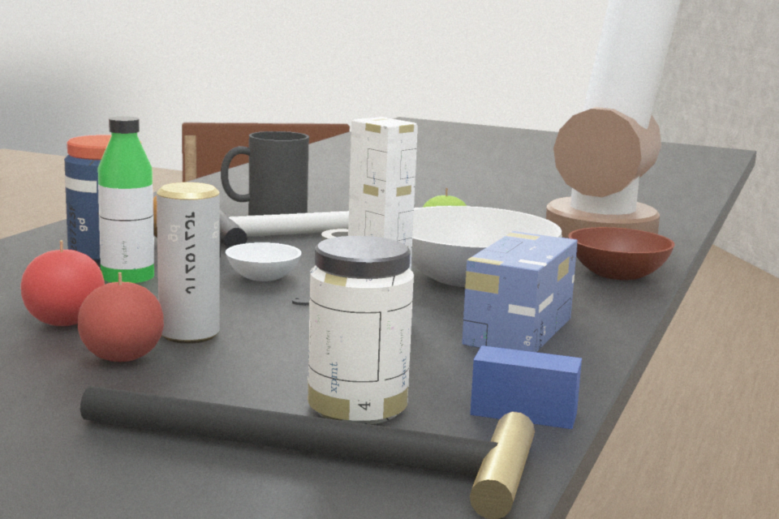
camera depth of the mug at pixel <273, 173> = 140.0 cm
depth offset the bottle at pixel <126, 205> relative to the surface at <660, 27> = -19.9 cm
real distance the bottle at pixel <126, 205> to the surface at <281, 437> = 44.2 cm
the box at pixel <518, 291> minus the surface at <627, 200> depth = -42.1 cm
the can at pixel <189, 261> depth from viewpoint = 94.7 cm
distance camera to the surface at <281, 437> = 75.7 cm
